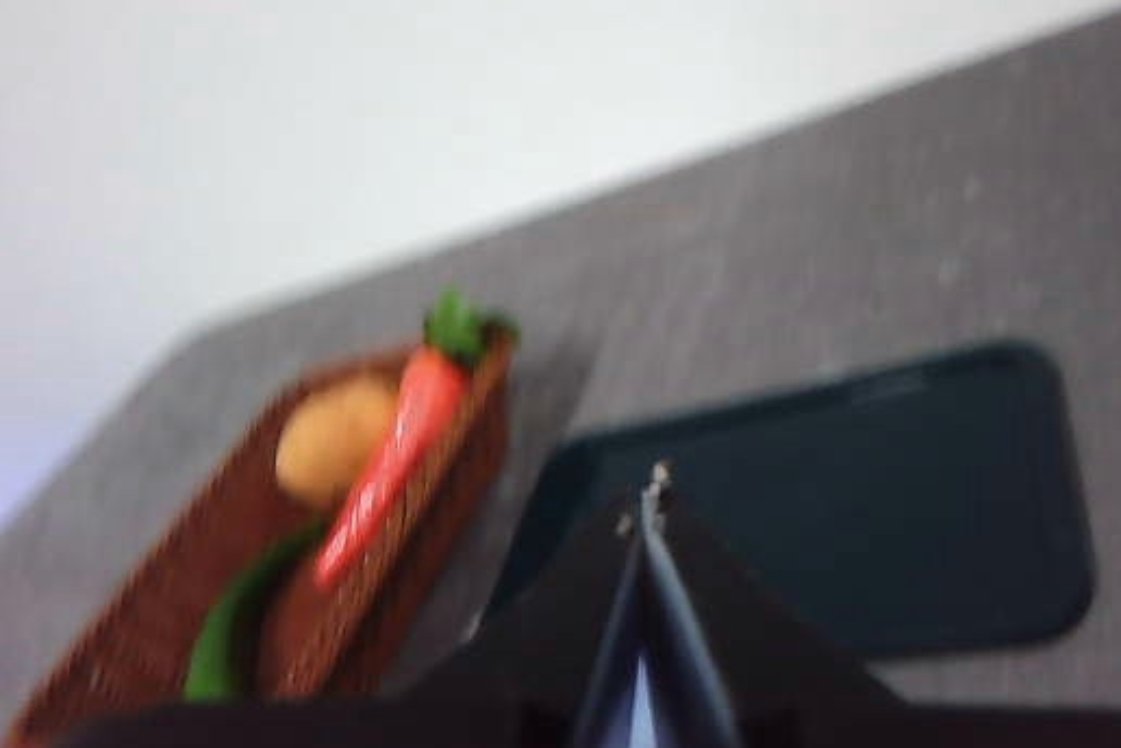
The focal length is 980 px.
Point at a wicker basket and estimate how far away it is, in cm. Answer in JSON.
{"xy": [329, 640], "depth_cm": 42.8}
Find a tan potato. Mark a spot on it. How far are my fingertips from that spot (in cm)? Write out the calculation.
Where the fingertips would meet: at (650, 558), depth ≈ 12.3 cm
Tan potato: at (337, 425), depth ≈ 56.0 cm
Forward = object depth − fingertip depth = 56.0 − 12.3 = 43.7 cm
Right of the fingertips ≈ -17.5 cm
Down from the fingertips ≈ 2.9 cm
Straight-line distance = √(forward² + right² + down²) = √(43.7² + (-17.5)² + 2.9²) = 47.2 cm
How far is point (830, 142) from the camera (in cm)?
70.8
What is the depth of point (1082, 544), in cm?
35.4
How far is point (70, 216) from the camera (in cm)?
99.1
